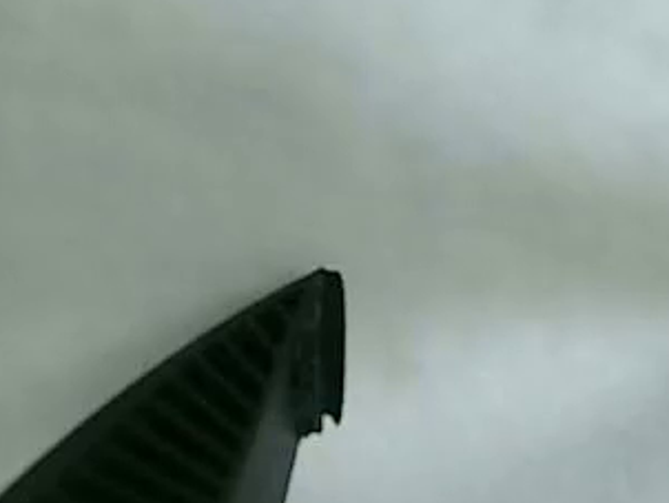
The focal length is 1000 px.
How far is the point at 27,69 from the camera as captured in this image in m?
0.122

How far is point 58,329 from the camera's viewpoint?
0.433ft

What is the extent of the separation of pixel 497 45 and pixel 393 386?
4.7 centimetres

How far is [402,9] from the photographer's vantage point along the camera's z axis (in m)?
0.120

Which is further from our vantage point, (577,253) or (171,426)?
(577,253)

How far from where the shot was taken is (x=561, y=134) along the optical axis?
12.4 centimetres

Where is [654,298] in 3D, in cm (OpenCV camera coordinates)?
(4.3, 0.6, 13.1)

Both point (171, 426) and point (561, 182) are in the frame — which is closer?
point (171, 426)

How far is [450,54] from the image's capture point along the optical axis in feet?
0.398

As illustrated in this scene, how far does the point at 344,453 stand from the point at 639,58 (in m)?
0.065

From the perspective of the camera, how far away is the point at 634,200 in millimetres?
127

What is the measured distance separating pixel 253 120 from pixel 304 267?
0.066 ft

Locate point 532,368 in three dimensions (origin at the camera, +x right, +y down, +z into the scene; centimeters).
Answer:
(2.7, 1.6, 13.4)

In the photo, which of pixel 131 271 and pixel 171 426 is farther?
pixel 131 271

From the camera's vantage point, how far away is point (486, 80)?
0.401ft

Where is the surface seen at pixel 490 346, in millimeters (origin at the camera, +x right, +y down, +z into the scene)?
(21, 13, 133)

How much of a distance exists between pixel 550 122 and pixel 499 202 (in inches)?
0.48

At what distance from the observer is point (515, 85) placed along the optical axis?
0.402 feet

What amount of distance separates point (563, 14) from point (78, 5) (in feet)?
0.192

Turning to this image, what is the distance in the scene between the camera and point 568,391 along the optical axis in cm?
13.5
